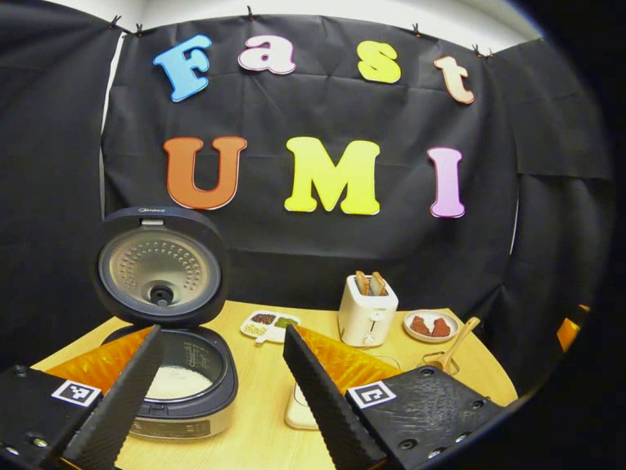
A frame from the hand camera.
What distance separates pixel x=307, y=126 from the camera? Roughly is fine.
32 in.
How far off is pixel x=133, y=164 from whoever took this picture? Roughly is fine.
30 in.
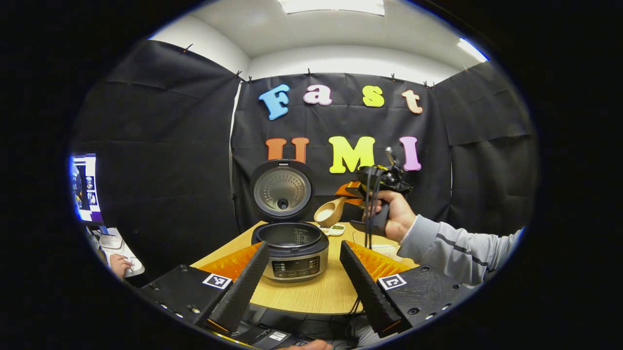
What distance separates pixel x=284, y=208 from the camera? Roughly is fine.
21 in.
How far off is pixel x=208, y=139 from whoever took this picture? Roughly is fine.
33 in.
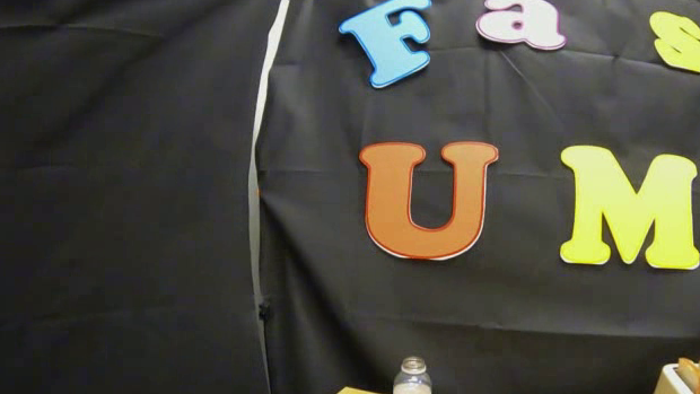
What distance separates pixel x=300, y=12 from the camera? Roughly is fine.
38 in.
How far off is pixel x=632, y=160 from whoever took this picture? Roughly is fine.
23 in.
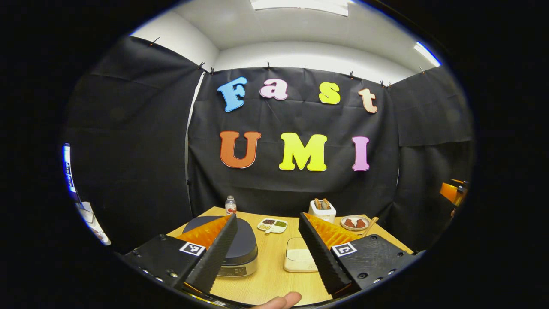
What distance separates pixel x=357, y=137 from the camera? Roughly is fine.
33 in.
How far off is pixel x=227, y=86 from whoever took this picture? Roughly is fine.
37 in.
